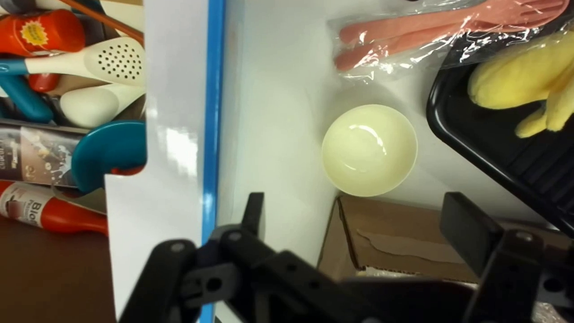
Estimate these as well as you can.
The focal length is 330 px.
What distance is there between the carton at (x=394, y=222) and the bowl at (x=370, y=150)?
Roughly 7 centimeters.
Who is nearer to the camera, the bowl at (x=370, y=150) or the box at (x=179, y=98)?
The box is nearer.
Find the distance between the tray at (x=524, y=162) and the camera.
32 centimeters.
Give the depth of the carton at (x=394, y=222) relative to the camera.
It's about 30 centimeters away.
